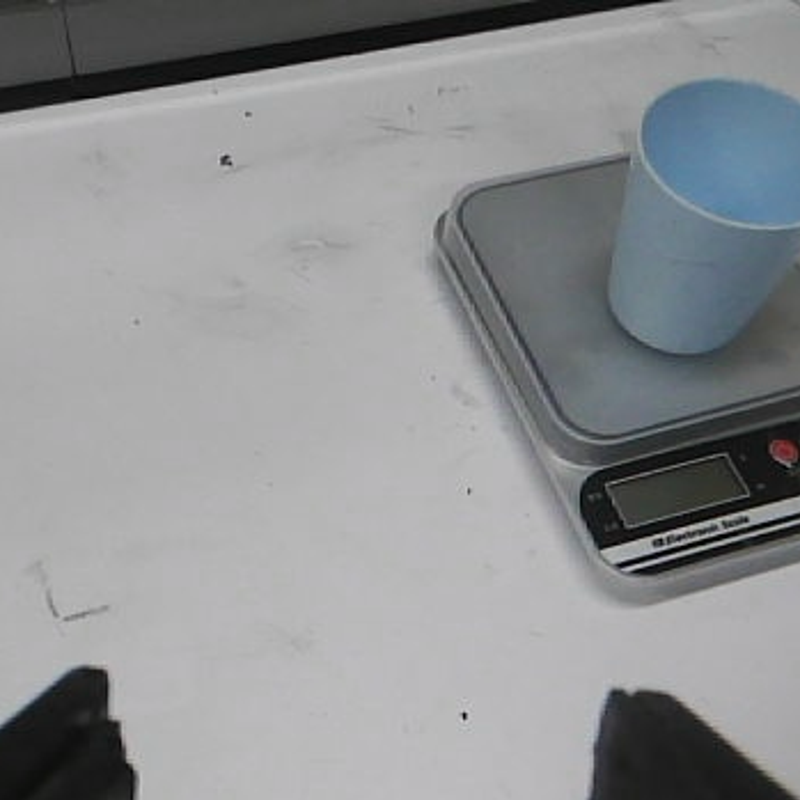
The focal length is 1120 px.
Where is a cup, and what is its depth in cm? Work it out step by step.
Position in the image: (736, 170)
Endpoints: (630, 156), (788, 271)
Apparent span = sqrt((788 - 630)**2 + (271 - 156)**2) = 195 px
True span ~ 7.0 cm
Distance from the camera = focal length * true span / apparent span = 1120 * 7.0 / 195 = 40.2 cm
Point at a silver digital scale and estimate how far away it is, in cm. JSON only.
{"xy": [753, 457], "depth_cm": 44.7}
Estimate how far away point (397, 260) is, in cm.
52.0
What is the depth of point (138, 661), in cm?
40.4
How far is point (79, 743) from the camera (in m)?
0.10
